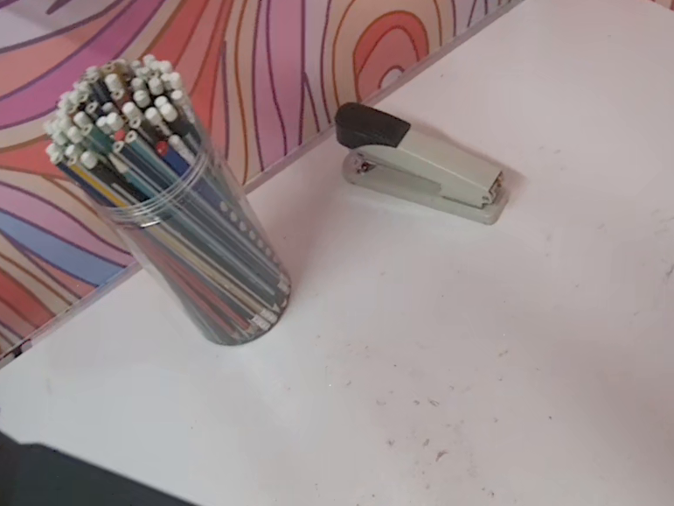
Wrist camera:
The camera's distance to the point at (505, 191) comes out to 48 cm.
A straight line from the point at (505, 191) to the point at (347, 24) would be 25 cm long.
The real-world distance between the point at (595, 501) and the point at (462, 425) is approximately 9 cm.
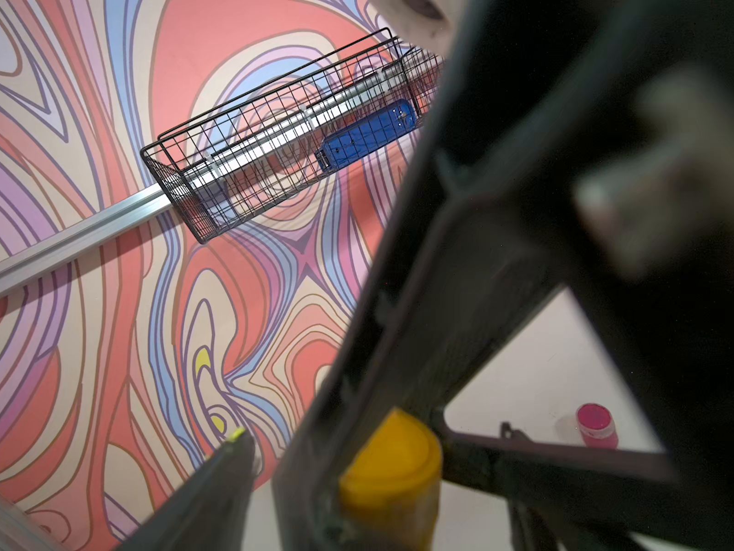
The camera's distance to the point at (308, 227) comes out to 52 cm.
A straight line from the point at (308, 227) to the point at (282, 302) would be 13 cm long.
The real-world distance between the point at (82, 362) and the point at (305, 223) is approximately 37 cm.
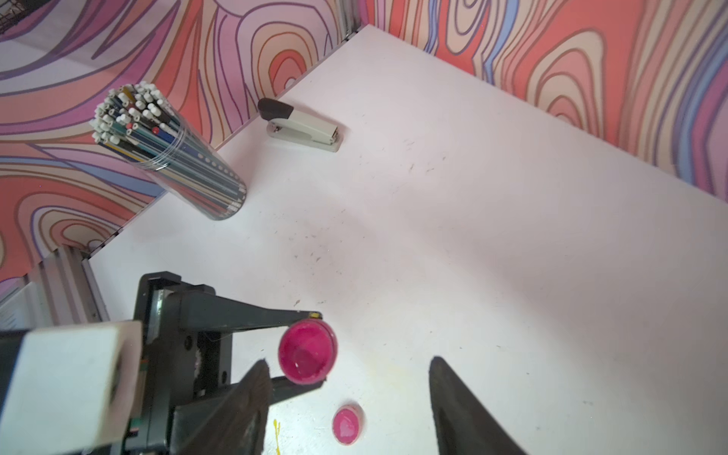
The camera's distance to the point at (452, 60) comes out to 49 cm.
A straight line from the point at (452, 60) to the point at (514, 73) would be 12 cm long.
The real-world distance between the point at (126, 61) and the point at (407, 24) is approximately 50 cm.
